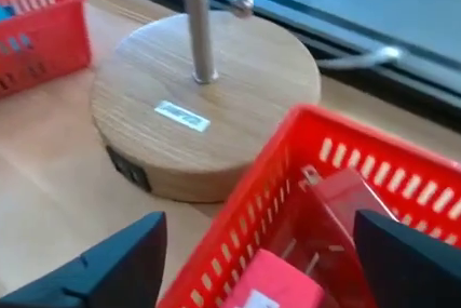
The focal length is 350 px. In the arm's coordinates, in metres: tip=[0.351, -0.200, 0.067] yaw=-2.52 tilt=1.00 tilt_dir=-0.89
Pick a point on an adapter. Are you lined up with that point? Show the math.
Adapter: pixel (267, 304)
Going straight down, the gripper lands at: (269, 268)
Error right in the image: about -0.001 m
Error up in the image: about -0.014 m
Image right, in the arm's axes = (cos(yaw), sin(yaw)) = (cos(-2.52), sin(-2.52)) = (-0.813, -0.582)
Image up, in the arm's axes = (-sin(yaw), cos(yaw)) = (0.582, -0.813)
Move = error right * image right + error up * image up = -0.001 * (-0.813, -0.582) + (-0.014) * (0.582, -0.813) = (-0.007, 0.012) m
Goal = tip + move = (0.351, -0.200) + (-0.007, 0.012) = (0.344, -0.188) m
Length of the move = sqrt((-0.007)^2 + 0.012^2) = 0.014 m
Lined up (within 0.02 m)? 0.014 < 0.02, so yes
